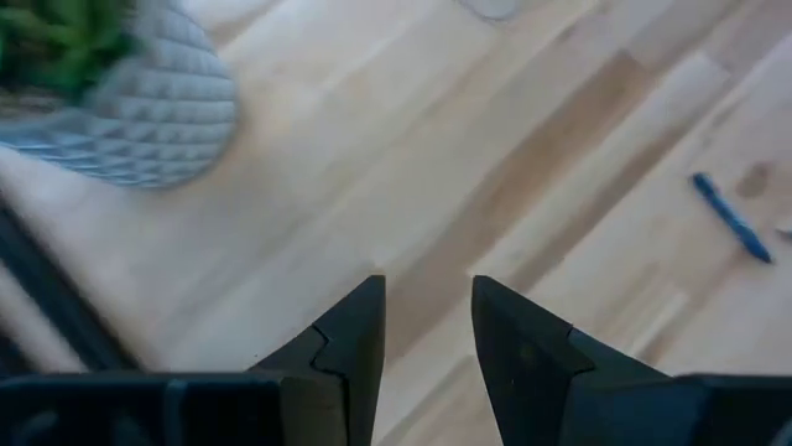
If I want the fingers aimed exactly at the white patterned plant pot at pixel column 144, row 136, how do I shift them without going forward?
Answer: Left by 15.9 centimeters / up by 2.5 centimeters.
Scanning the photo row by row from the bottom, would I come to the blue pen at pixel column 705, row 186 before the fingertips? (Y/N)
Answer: N.
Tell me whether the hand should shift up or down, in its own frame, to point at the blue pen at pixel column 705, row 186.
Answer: Down.
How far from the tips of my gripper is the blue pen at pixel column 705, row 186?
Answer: Around 31.9 centimeters.
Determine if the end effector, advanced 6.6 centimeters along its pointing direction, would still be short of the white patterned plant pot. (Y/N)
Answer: Y.
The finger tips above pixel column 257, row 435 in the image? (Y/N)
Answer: Y.
